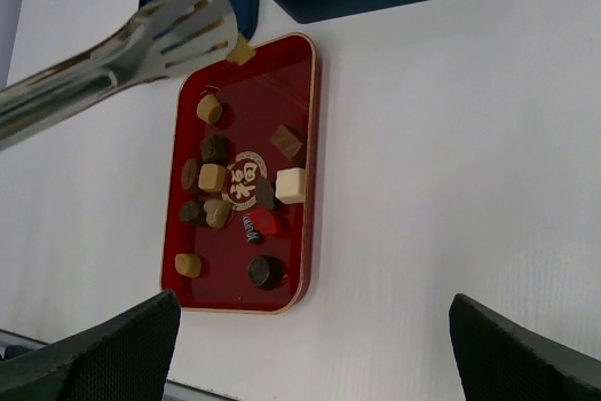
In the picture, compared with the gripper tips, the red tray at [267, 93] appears higher.
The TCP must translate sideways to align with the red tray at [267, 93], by 48 mm to the left.
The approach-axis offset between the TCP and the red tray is 296 mm.
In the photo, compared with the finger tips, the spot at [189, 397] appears lower.
